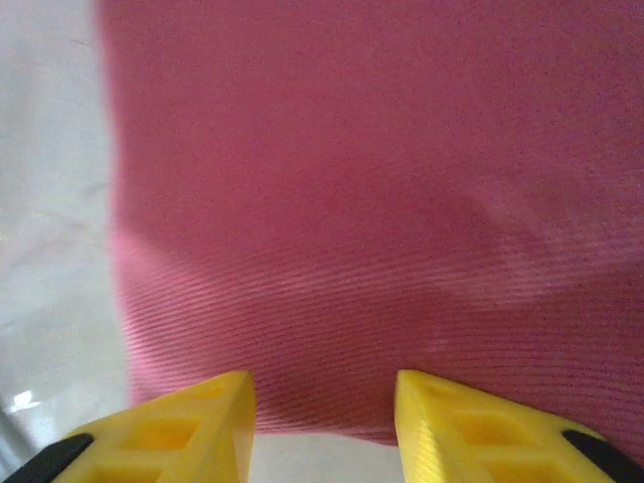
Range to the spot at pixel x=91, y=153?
Approximately 8.4 inches.
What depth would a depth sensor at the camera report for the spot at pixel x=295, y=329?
4.3 inches from the camera.
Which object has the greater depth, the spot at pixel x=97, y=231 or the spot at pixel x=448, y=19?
The spot at pixel x=97, y=231 is the farther one.
